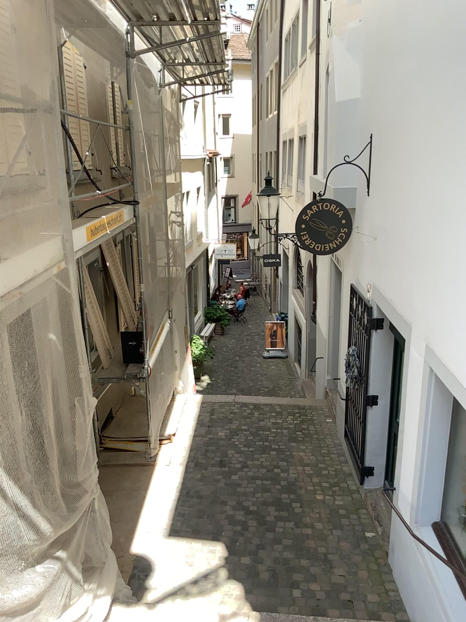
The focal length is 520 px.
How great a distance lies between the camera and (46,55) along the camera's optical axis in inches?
118

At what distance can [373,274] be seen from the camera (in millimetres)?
4832

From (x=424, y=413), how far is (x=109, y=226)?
3062 mm

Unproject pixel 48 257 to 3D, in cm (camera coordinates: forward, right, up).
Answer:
(298, -107, 30)

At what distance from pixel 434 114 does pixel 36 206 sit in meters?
2.45

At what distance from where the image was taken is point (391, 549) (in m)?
4.36

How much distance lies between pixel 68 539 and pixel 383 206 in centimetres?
353

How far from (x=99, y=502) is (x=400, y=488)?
95.0 inches

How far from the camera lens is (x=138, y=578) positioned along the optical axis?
14.3 feet

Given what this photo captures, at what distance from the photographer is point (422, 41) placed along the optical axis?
348 cm

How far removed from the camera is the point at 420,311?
360 centimetres

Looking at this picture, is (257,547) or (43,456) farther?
(257,547)

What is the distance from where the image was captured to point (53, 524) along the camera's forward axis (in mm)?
3012

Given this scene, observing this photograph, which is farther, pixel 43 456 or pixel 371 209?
pixel 371 209

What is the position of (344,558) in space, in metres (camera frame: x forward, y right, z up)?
(4.67, 1.00, -2.25)

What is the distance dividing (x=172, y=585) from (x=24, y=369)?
2.68 meters

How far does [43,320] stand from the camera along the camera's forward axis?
293cm

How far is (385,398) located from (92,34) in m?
3.95

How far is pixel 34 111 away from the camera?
274 centimetres

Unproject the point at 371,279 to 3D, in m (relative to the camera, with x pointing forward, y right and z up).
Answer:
(4.91, 1.30, 0.28)
